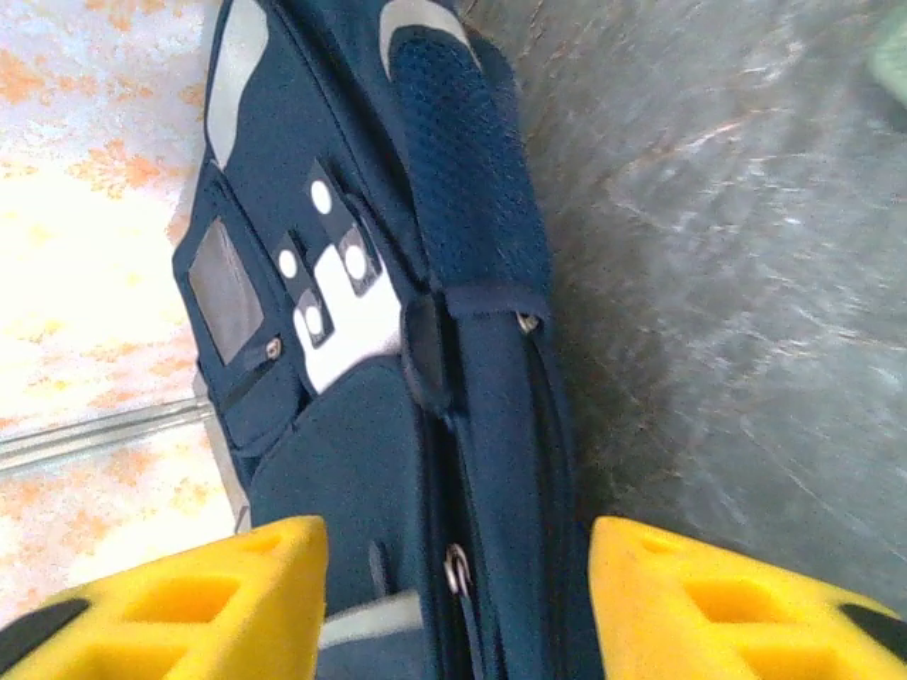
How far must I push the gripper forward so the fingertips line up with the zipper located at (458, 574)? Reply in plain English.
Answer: In the pointing direction, the distance still to close between the jaws and the zipper located at (458, 574) is 4.4 centimetres.
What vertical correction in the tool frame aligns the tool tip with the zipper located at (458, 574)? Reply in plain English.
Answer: In gripper coordinates, the vertical delta from the gripper's pointing axis to the zipper located at (458, 574) is 5.8 centimetres down.
